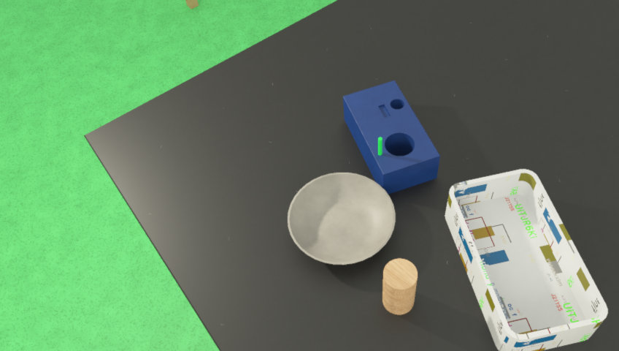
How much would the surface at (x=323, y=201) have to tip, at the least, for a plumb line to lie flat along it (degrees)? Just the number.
59
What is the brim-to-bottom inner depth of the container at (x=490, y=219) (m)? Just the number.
0.06
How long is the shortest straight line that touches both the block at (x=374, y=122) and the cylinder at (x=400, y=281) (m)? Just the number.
0.16
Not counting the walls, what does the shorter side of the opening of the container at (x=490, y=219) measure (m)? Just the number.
0.12
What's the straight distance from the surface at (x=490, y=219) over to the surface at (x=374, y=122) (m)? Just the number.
0.24
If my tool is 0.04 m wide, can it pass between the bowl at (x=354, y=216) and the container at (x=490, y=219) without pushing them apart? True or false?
true
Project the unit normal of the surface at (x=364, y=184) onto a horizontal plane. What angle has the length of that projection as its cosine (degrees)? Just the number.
36
